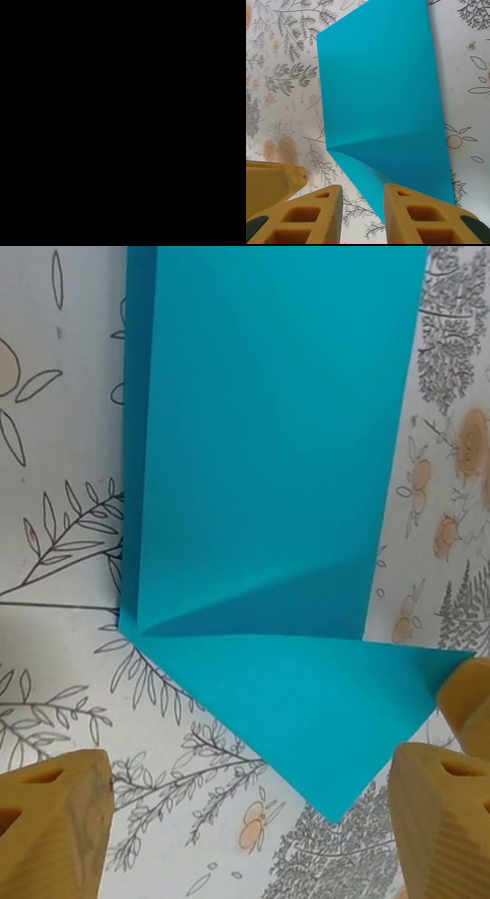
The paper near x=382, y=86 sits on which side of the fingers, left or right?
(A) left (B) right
B

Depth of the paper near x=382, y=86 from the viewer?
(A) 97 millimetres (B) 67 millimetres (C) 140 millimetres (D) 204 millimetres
C

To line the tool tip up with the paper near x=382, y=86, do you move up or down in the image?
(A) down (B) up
B

